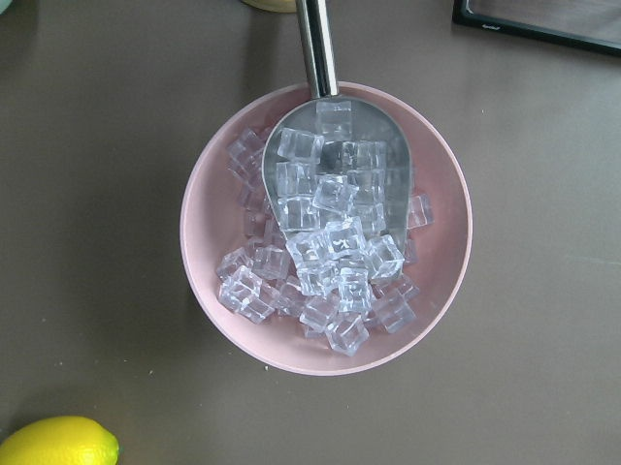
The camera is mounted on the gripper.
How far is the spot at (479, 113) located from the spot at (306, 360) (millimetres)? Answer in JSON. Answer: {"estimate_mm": 273}
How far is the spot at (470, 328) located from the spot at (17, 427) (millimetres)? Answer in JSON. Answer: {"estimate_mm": 405}
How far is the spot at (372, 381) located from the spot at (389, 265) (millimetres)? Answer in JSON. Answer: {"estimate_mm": 150}
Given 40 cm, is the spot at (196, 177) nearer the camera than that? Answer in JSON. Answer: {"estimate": true}
